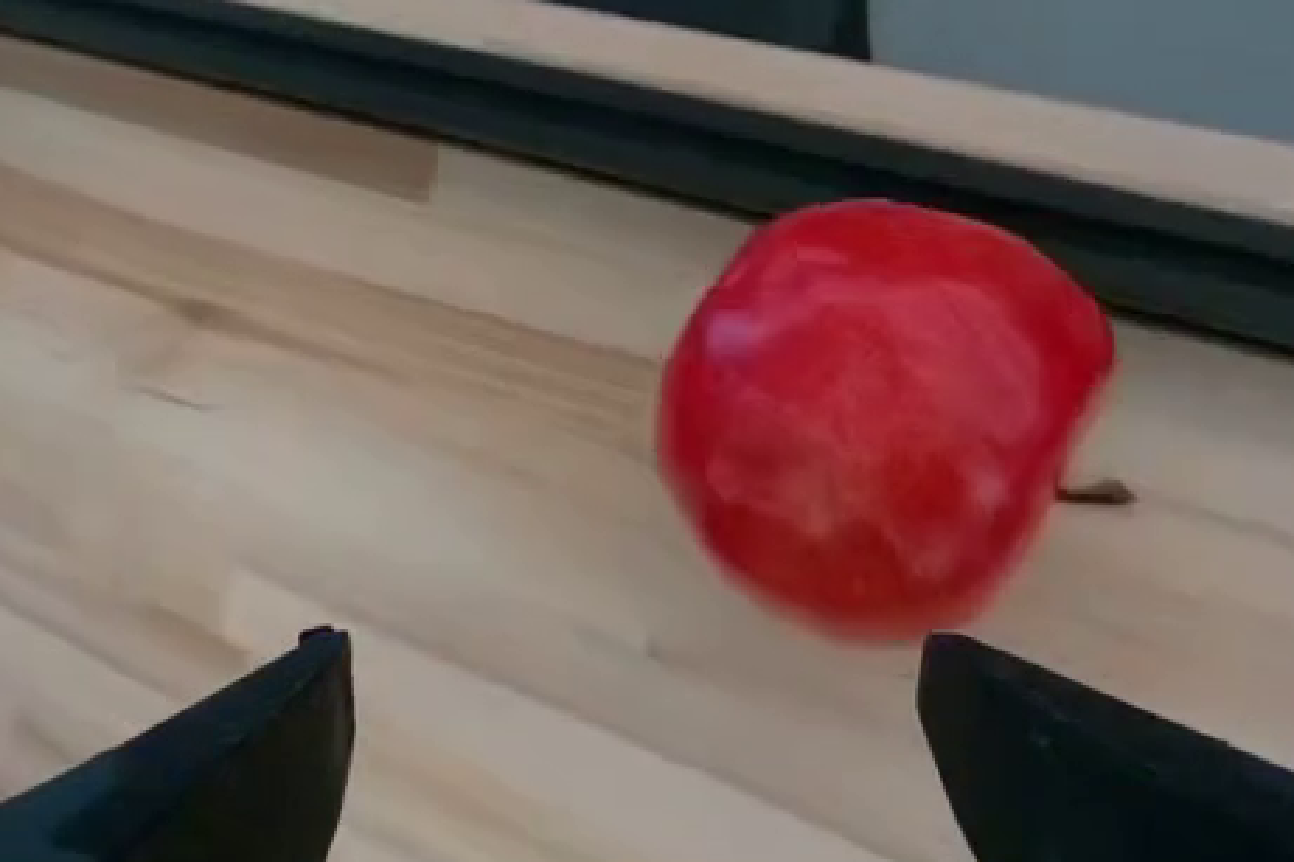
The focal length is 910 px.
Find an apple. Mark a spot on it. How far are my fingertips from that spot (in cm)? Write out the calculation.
Where the fingertips would meet: pixel (652, 668), depth ≈ 10.9 cm
Apple: pixel (882, 408), depth ≈ 13.8 cm
Ahead = object depth - fingertip depth = 13.8 - 10.9 = 2.9 cm
Right of the fingertips ≈ 3.8 cm
Down from the fingertips ≈ -3.4 cm
Total distance = √(ahead² + right² + down²) = √(2.9² + 3.8² + (-3.4)²) = 5.9 cm
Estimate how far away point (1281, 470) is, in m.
0.186
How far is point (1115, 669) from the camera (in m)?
0.196
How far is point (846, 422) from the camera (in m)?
0.140
